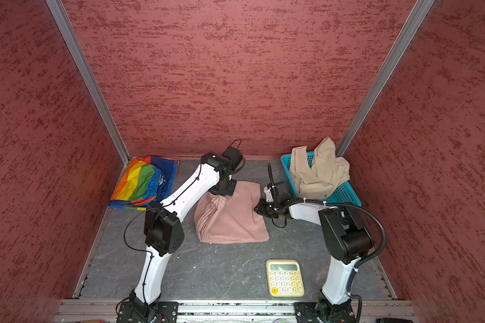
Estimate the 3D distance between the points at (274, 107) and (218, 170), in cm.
57.3
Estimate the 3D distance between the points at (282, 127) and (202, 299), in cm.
86.2
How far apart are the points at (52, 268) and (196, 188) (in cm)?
58.0
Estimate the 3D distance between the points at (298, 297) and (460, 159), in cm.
65.0
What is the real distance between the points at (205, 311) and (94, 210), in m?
0.64
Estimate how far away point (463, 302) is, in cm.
60.9
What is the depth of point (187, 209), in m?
0.58
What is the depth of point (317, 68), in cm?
89.5
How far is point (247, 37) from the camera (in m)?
0.80
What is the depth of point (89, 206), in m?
0.94
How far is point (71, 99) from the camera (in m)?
0.82
